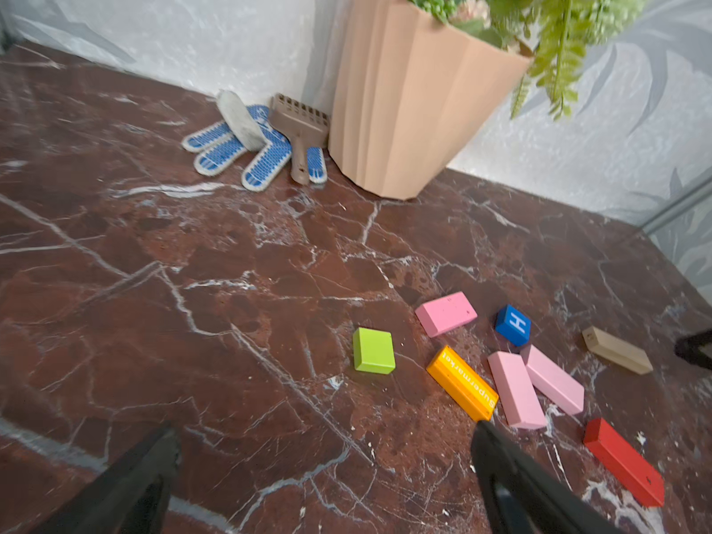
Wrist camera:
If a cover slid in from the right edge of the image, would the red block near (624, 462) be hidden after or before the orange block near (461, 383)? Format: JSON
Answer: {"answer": "before"}
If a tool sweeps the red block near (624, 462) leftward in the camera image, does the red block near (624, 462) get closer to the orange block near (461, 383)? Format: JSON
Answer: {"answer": "yes"}
